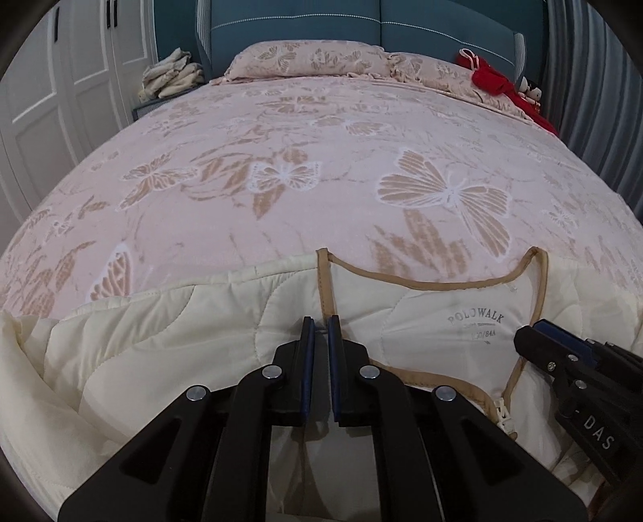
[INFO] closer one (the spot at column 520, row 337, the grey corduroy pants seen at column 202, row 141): not in frame
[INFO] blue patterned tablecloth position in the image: not in view
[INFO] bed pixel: column 281, row 209
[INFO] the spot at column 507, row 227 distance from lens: 17.0 centimetres
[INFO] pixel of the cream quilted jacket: column 201, row 341
